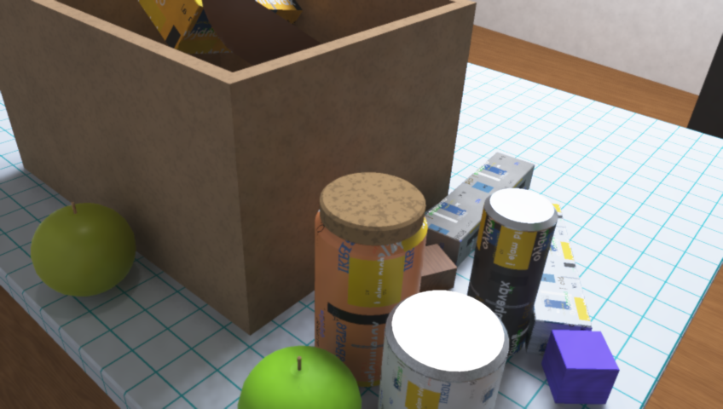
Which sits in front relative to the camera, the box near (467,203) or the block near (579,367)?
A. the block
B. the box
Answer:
A
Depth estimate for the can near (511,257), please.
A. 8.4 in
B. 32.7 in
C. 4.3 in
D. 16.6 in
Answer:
D
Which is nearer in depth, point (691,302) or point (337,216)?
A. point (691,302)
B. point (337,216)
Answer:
B
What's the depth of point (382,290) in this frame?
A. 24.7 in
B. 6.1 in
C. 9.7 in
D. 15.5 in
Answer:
D
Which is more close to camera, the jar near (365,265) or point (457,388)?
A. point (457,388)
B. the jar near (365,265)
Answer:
A
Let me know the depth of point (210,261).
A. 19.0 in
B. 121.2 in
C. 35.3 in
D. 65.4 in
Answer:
A
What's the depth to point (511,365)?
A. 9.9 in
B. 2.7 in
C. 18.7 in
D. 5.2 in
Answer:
C
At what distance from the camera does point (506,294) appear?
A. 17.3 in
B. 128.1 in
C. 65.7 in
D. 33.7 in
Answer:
A
